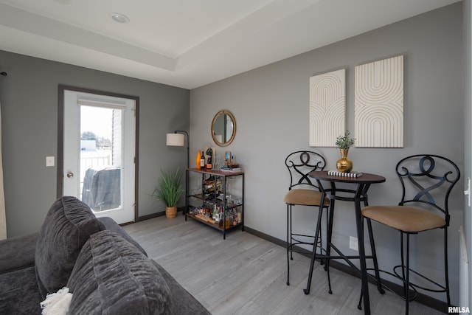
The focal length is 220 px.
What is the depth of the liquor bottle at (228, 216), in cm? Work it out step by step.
Endpoints: (227, 207), (228, 228)
True size: about 31.9 cm
Apparent size = sqrt((228 - 227)^2 + (228 - 207)^2) = 21 px
Distance = focal length * true size / apparent size = 220 * 31.9 / 21 = 334.2 cm
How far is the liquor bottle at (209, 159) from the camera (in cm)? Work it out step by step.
Endpoints: (209, 147), (209, 169)
True size: about 37.5 cm
Apparent size = 169 - 147 = 22 px
Distance = focal length * true size / apparent size = 220 * 37.5 / 22 = 375.0 cm
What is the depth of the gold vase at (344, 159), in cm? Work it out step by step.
Endpoints: (344, 148), (344, 172)
True size: about 21.7 cm
Apparent size = 172 - 148 = 24 px
Distance = focal length * true size / apparent size = 220 * 21.7 / 24 = 198.9 cm
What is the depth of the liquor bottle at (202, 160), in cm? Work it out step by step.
Endpoints: (203, 151), (202, 168)
True size: about 29.8 cm
Apparent size = sqrt((203 - 202)^2 + (168 - 151)^2) = 17 px
Distance = focal length * true size / apparent size = 220 * 29.8 / 17 = 385.6 cm
